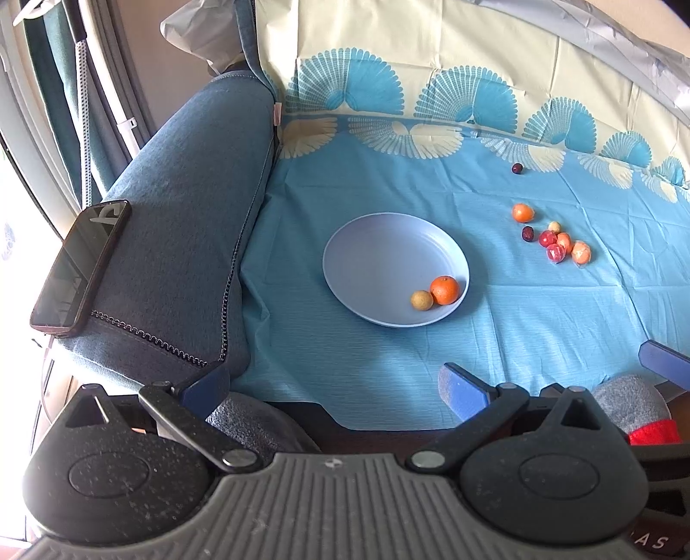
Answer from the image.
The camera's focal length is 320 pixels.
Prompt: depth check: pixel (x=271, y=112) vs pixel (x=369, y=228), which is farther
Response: Pixel (x=271, y=112).

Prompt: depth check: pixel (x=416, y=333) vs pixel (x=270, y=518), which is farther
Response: Pixel (x=416, y=333).

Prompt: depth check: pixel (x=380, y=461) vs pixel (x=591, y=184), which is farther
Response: Pixel (x=591, y=184).

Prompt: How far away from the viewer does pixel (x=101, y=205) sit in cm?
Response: 28.5 cm.

